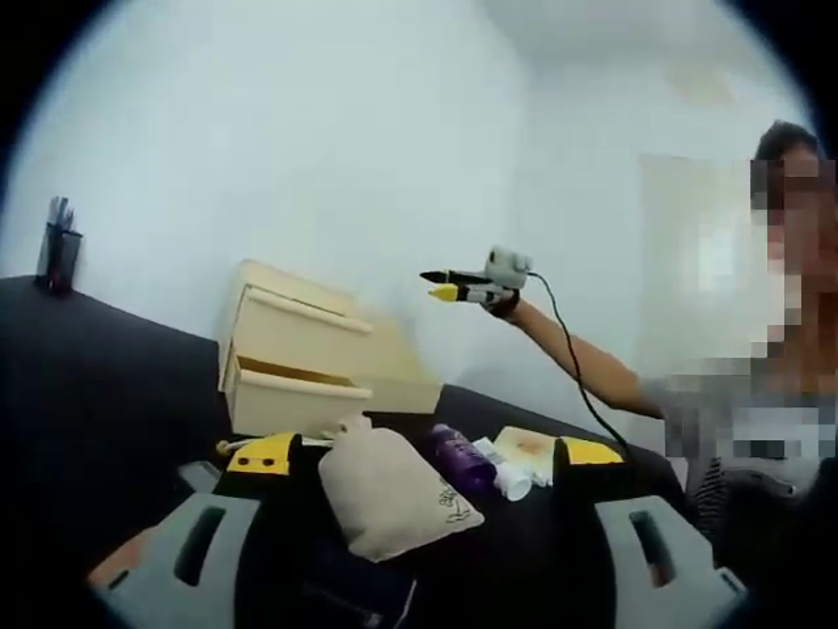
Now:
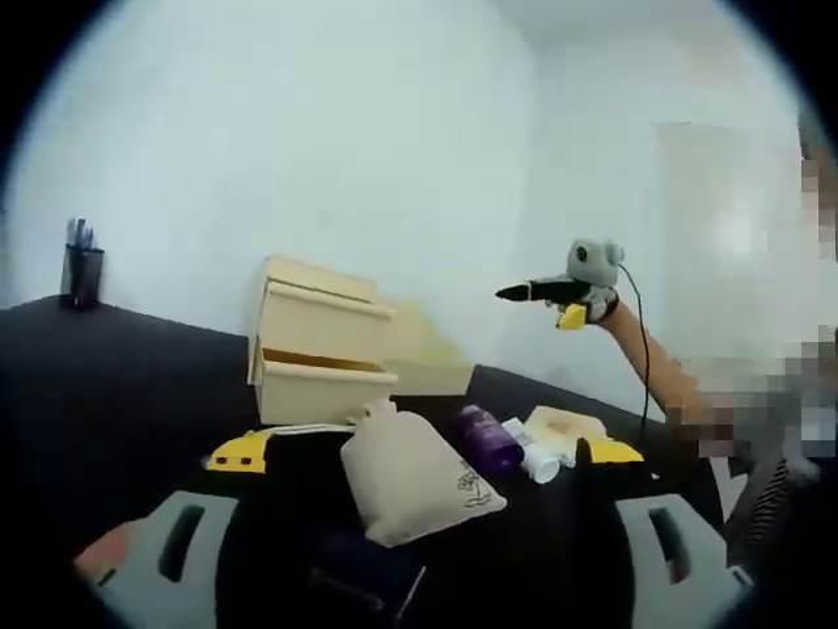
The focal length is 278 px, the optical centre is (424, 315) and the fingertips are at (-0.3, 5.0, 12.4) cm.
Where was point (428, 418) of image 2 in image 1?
[404, 435]
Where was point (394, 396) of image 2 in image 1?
[367, 412]
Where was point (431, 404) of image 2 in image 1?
[402, 421]
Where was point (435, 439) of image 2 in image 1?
[414, 455]
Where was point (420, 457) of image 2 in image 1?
[403, 473]
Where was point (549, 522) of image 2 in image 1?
[524, 537]
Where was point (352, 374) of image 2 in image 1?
[327, 387]
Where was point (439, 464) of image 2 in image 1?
[420, 479]
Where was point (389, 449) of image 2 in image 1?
[370, 464]
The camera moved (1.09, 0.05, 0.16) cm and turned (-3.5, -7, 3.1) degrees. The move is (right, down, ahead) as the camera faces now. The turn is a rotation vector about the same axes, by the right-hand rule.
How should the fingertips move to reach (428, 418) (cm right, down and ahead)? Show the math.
Same point in image 1: (404, 435)
Lens distortion: too large to triangulate
Depth ≈ 31.9 cm
Right of the camera ≈ 0.5 cm
Down from the camera ≈ 12.4 cm
From the fingertips = (right, down, depth) - fingertips = (0.5, 12.4, 31.9) - (-0.3, 5.0, 12.4) = (0.8, 7.4, 19.5) cm
Between the fingers? no
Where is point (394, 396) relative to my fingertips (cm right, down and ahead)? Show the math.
Same point in image 1: (367, 412)
Lens distortion: too large to triangulate
Depth ≈ 37.3 cm
Right of the camera ≈ -4.1 cm
Down from the camera ≈ 11.2 cm
From the fingertips = (right, down, depth) - fingertips = (-4.1, 11.2, 37.3) - (-0.3, 5.0, 12.4) = (-3.8, 6.2, 24.9) cm
Between the fingers? no
